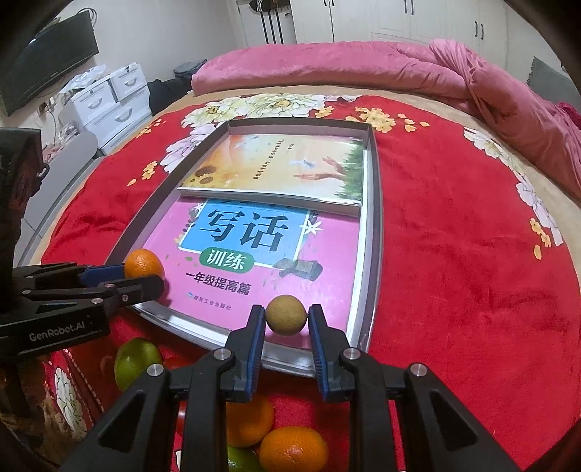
Prompt: What's the distance from my viewpoint to the point at [347, 143]? Report lengths in m.
Response: Roughly 0.263 metres.

Prompt: Q: distance between the point at [255, 255] and the point at [347, 143]? Report lengths in m.
Response: Roughly 0.198 metres.

Prompt: Camera distance of the point at [301, 378]? Report lengths in m.
Response: Roughly 0.128 metres.

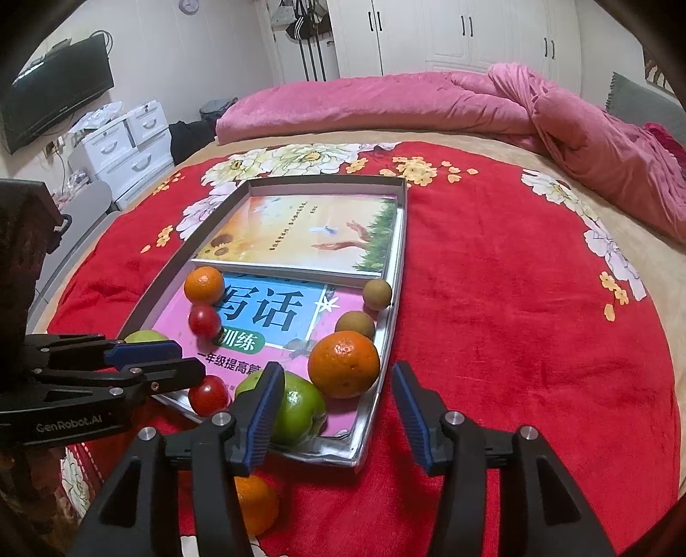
Prompt: What's the distance from my viewpoint to the point at [369, 478]? Report lengths in m.
Response: Roughly 0.125 metres.

Prompt: Q: distance between the point at [175, 440] and the point at [141, 186]? Report lengths in m.
Response: Roughly 1.550 metres.

Prompt: Camera distance of the point at [297, 93]? Report lengths in m.
Response: Roughly 0.604 metres.

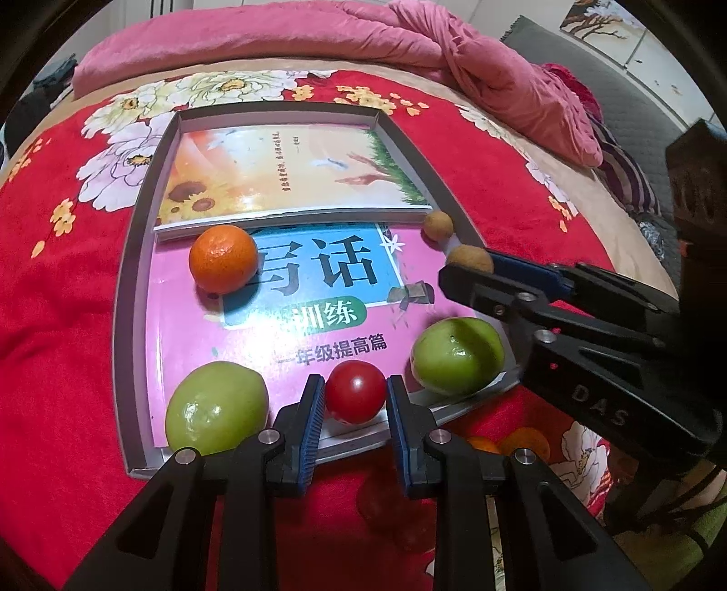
Prompt: What's the distance from my viewpoint to the point at [333, 325]? Report lengths in m.
Response: Roughly 0.156 metres.

Prompt: Q: distance between the point at [333, 325] and the point at [554, 469]? Report lengths in m.
Response: Roughly 0.194 metres.

Prompt: Camera distance of the point at [121, 311]? Report lengths in m.
Response: Roughly 0.101 metres.

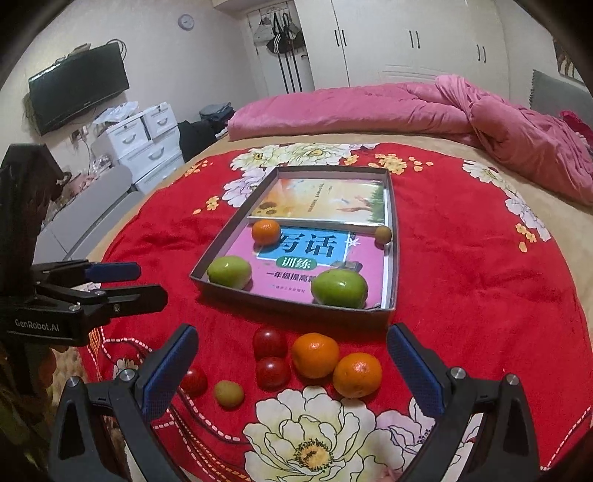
Prompt: What's the distance from my viewpoint to the point at [300, 382]? Report lengths in m.
Response: Roughly 0.185 metres.

Prompt: Q: distance between the point at [300, 382] and the point at [333, 405]? Report lengths in m.
Response: Roughly 0.037 metres.

Prompt: Camera distance of the point at [175, 432]? Report lengths in m.
Response: Roughly 0.158 metres.

